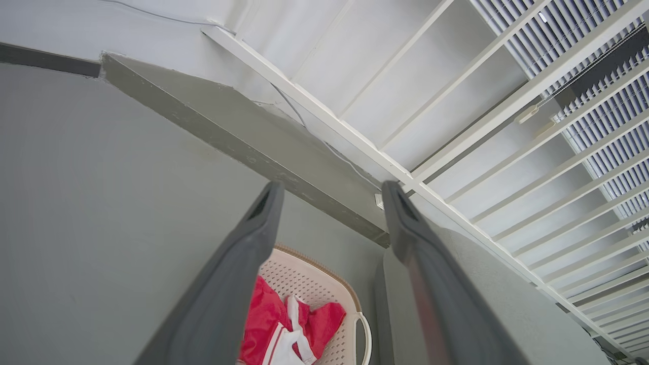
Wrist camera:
- What distance is the point at column 379, row 39 from the camera at in m? Return JSON.
- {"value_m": 0.901}
- How far away from the viewer does the point at column 370, row 163 sit in m? Return JSON.
- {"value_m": 1.159}
- Which one is less deep in the scene, the point at column 312, row 211 or the point at column 99, row 166? Return JSON.
- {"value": "point at column 99, row 166"}
- what depth is the point at column 173, row 258 at
Give it in m. Return JSON.
- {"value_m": 0.491}
- How far away from the viewer does the point at column 598, row 247 sit in m? Return JSON.
- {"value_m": 1.157}
- does the camera sit more than 0.7 m from the point at column 144, row 216
Return JSON.
- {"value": false}
